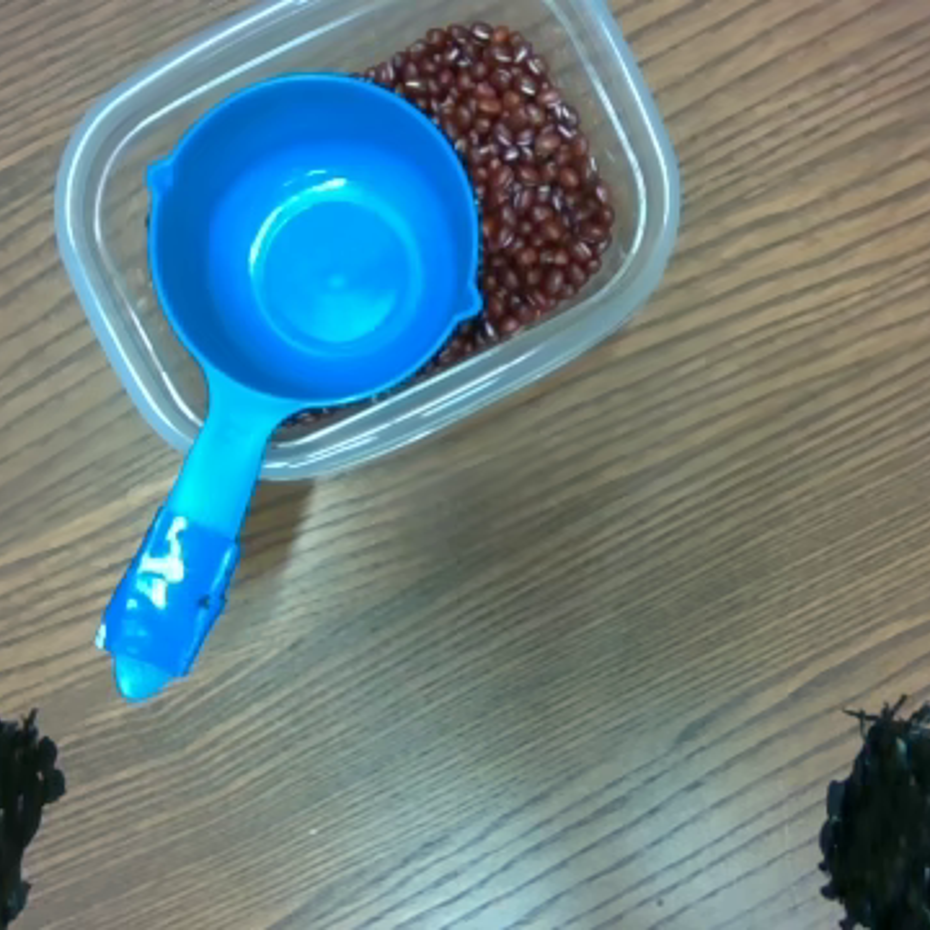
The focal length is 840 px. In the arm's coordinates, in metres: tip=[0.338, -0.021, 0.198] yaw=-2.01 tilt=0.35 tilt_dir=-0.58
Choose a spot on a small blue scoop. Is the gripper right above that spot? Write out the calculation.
Small blue scoop: pixel (311, 220)
Going straight down, the gripper lands at: (423, 512)
Offset right in the image: about -0.035 m
Offset up in the image: about 0.096 m
Image right, in the arm's axes = (cos(yaw), sin(yaw)) = (cos(-2.01), sin(-2.01)) = (-0.425, -0.905)
Image up, in the arm's axes = (-sin(yaw), cos(yaw)) = (0.905, -0.425)
Move = offset right * image right + offset up * image up = -0.035 * (-0.425, -0.905) + 0.096 * (0.905, -0.425) = (0.102, -0.009) m
Goal = tip + move = (0.338, -0.021) + (0.102, -0.009) = (0.440, -0.030) m
Length of the move = sqrt(0.102^2 + (-0.009)^2) = 0.102 m
Lined up (within 0.02 m)? 0.102 >= 0.02, so no
